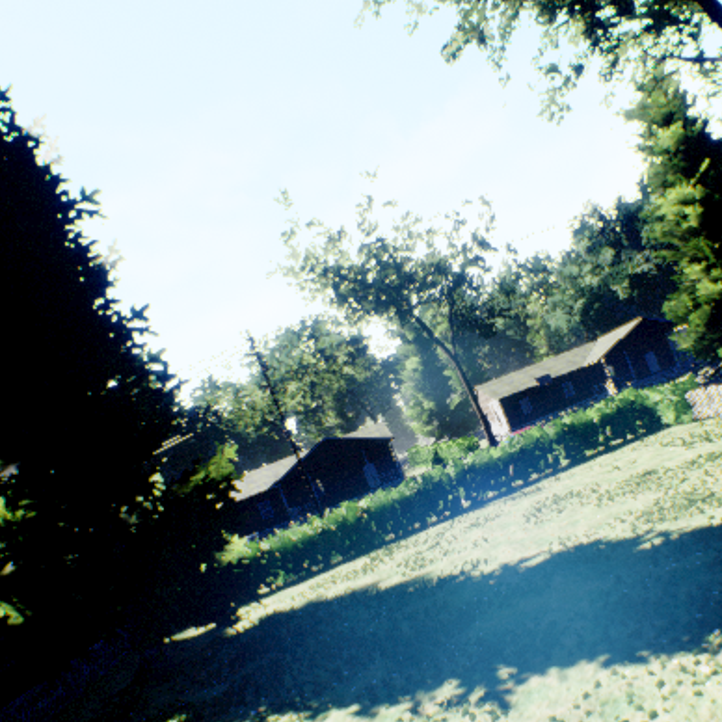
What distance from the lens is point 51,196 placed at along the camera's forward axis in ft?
66.7

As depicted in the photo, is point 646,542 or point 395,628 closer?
point 646,542

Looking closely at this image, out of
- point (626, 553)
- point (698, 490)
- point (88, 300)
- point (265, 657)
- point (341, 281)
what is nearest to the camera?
point (626, 553)

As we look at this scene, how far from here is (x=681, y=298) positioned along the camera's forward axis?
2942cm

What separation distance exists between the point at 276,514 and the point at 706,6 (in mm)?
48401

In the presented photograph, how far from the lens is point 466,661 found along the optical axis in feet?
30.4

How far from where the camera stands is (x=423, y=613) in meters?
13.0

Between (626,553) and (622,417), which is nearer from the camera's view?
(626,553)

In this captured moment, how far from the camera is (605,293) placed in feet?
250

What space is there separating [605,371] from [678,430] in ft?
112

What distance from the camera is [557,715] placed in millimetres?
6504

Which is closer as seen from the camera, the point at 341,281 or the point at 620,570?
the point at 620,570

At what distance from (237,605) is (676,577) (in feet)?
66.8

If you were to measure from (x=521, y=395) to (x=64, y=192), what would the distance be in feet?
158

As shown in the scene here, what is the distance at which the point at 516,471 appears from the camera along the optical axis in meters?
26.1

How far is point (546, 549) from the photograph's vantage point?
539 inches

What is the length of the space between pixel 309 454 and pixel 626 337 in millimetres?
32565

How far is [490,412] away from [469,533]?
1829 inches

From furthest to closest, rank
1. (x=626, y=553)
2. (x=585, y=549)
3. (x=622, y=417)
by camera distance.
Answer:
(x=622, y=417), (x=585, y=549), (x=626, y=553)

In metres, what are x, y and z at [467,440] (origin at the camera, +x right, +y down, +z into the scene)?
(8.18, 6.06, 43.85)

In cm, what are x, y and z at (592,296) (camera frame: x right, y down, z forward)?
(2976, -808, 7392)

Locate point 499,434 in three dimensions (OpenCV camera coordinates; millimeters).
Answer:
(15660, 8341, 64616)

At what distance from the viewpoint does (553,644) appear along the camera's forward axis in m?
8.45
